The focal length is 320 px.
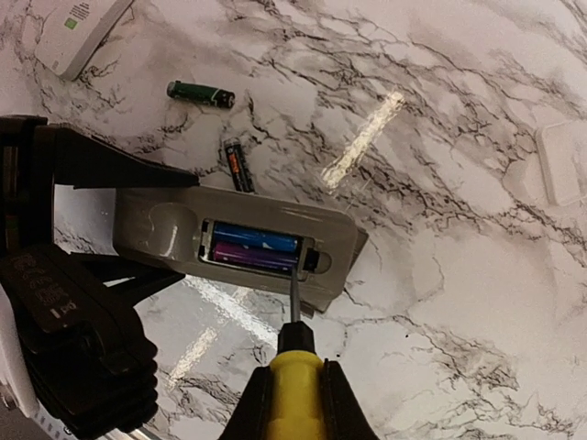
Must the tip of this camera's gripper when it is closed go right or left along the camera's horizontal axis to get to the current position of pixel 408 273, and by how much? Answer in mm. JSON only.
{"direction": "right", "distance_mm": 71}

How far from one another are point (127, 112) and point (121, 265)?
0.103 metres

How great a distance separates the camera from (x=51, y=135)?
87 millimetres

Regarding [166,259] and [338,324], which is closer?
[166,259]

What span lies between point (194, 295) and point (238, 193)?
0.258 ft

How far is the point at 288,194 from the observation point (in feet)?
0.593

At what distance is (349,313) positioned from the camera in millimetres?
182

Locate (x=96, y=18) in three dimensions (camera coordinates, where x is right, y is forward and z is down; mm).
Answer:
(-136, 167, -142)

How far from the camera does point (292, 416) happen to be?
2.76 inches

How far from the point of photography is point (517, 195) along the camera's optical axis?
16.8 centimetres

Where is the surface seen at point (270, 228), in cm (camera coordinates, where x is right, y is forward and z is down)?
(-0.8, 15.3, 0.5)

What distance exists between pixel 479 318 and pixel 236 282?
0.158m

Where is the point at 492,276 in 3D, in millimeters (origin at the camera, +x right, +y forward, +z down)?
(134, 173, 38)

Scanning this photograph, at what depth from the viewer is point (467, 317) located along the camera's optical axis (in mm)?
177

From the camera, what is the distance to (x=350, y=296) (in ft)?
0.596

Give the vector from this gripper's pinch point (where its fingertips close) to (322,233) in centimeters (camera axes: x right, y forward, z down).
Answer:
(1.5, 6.0, -4.4)

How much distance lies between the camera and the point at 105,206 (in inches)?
7.54

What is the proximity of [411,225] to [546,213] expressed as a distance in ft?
0.348

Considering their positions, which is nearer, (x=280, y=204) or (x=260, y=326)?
(x=280, y=204)

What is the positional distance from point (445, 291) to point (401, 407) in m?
0.089

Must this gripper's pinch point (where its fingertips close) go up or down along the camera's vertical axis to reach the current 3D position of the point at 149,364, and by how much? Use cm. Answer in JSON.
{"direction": "up", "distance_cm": 2.1}

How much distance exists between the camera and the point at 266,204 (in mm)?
152

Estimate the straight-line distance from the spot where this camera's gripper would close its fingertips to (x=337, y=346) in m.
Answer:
0.100

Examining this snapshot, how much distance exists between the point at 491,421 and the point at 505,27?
300 millimetres
